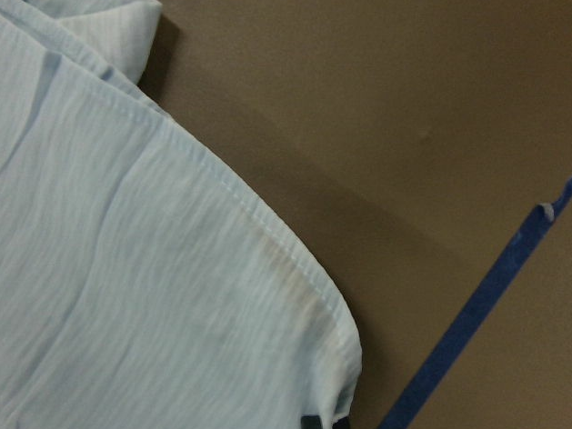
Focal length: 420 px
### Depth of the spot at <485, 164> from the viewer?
Approximately 177 millimetres.

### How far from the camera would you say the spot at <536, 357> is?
Its depth is about 173 millimetres.

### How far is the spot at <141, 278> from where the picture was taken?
Estimated at 190 millimetres.

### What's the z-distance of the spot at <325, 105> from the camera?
I'd say 184 millimetres.

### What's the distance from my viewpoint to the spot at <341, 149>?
The camera is 183 millimetres from the spot at <341, 149>.

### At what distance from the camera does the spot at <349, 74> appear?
The camera is 183 millimetres from the spot at <349, 74>.

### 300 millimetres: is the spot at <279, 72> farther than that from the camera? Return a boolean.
false

